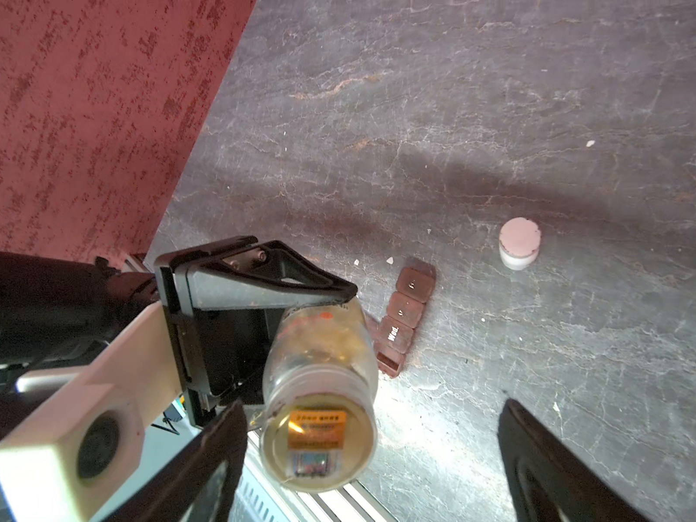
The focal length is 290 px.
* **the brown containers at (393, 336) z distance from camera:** 0.330 m.
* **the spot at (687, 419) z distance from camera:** 0.221 m.
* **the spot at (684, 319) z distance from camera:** 0.229 m.
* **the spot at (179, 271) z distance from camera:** 0.155 m.
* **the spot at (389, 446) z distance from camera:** 0.337 m.
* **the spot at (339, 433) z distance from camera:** 0.099 m.
